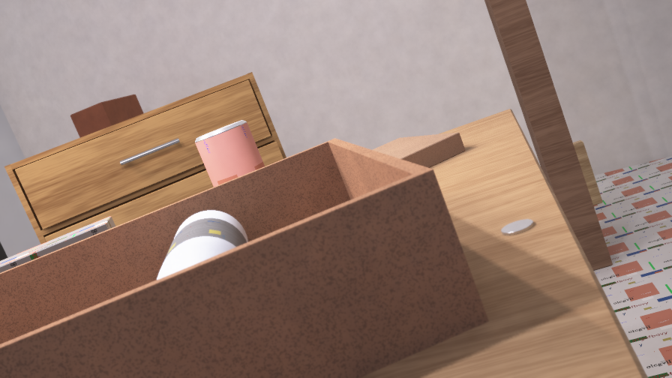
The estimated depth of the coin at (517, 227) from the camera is 42.6 cm.
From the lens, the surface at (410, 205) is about 30.8 cm away.
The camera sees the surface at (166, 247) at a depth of 58.5 cm.
